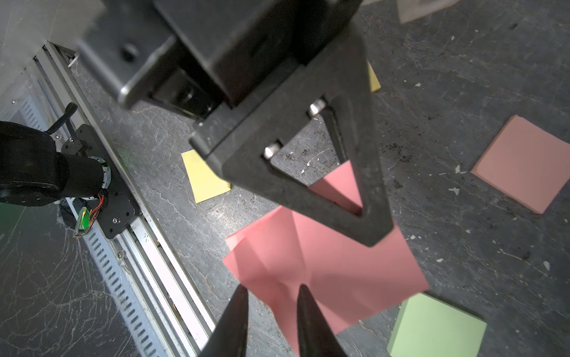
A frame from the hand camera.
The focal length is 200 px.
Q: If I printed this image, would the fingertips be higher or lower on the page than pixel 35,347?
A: higher
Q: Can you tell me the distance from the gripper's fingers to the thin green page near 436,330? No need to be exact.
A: 25 cm
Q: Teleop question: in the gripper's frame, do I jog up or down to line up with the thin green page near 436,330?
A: down
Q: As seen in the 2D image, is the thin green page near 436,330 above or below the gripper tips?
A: below
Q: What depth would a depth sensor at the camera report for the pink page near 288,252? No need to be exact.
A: 10 cm
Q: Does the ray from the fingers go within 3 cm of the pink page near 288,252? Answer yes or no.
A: yes
